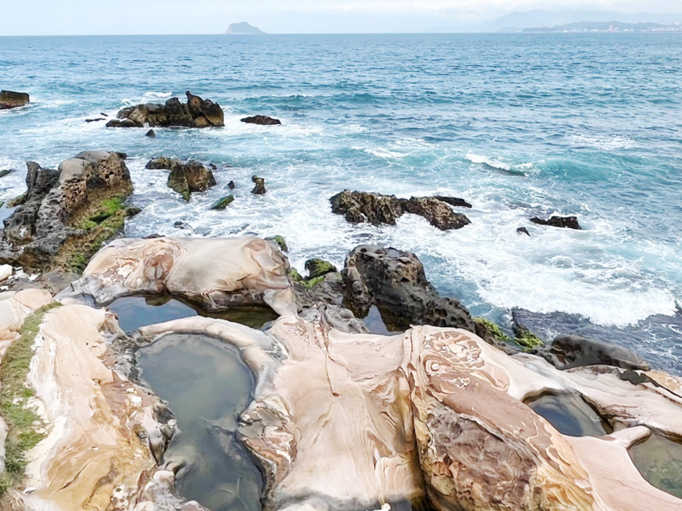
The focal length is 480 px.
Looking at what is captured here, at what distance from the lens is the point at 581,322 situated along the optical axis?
13.2 metres

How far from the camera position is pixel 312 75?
2616 inches

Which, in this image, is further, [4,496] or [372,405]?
[372,405]

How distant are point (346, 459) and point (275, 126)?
32.2 meters

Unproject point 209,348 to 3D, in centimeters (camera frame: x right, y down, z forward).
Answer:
(-241, 171, 896)

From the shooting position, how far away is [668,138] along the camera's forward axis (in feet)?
98.7

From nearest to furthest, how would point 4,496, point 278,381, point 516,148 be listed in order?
point 4,496 → point 278,381 → point 516,148

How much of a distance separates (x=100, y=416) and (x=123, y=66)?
281 feet

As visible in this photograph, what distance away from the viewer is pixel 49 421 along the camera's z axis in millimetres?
6438

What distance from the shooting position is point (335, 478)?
21.2 ft

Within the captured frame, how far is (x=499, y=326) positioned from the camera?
13.1 metres

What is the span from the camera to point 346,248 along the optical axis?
55.3ft

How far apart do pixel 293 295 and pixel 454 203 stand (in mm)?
11272

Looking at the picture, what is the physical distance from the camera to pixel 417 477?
6.67 meters

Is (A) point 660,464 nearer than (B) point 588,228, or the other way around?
(A) point 660,464

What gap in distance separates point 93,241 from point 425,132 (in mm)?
23977

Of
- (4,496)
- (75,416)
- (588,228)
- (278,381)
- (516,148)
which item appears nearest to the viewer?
(4,496)

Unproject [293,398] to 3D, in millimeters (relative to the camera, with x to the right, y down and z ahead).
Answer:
(-756, 2301, 7791)

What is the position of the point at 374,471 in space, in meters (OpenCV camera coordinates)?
(0.46, 2.96, 6.59)

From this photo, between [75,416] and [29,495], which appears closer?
[29,495]

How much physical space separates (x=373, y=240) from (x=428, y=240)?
2011 millimetres

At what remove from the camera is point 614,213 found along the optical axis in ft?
65.1

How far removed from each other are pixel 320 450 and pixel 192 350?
132 inches
